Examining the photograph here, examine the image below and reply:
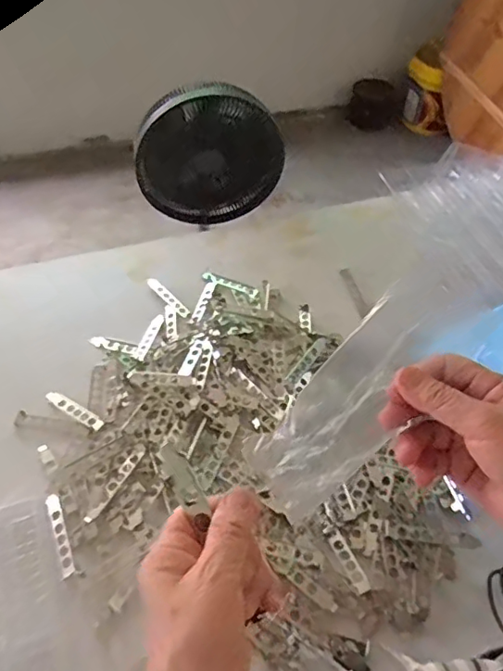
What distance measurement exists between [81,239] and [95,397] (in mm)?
1359

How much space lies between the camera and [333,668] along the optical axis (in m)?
0.608

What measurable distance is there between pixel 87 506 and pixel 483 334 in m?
0.581

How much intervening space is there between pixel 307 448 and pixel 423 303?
1.907 feet

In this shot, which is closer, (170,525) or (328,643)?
(170,525)

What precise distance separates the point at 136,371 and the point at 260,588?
0.528m

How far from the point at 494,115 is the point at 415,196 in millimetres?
1498

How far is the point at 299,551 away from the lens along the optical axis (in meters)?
0.667

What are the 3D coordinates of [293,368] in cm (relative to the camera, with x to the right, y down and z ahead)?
(6.5, 5.1, 84.6)

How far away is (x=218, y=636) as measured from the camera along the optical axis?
29.6 cm

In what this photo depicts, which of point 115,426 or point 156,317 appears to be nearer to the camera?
point 115,426

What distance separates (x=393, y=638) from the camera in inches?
24.87

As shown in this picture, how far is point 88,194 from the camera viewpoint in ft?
7.096

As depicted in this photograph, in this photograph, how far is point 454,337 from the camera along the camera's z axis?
2.559 feet

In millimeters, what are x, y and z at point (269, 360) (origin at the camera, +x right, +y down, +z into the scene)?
(28, 40, 856)

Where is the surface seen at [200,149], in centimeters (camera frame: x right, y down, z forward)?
(-11.3, -41.0, 119.2)

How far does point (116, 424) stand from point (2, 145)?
2.136 metres

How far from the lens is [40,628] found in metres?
0.618

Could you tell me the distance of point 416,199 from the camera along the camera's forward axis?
39.99 inches

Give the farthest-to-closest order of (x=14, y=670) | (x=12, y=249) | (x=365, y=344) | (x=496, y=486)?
(x=12, y=249) > (x=365, y=344) > (x=14, y=670) > (x=496, y=486)

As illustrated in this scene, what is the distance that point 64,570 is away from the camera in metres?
0.660

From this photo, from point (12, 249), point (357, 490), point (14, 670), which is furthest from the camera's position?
point (12, 249)
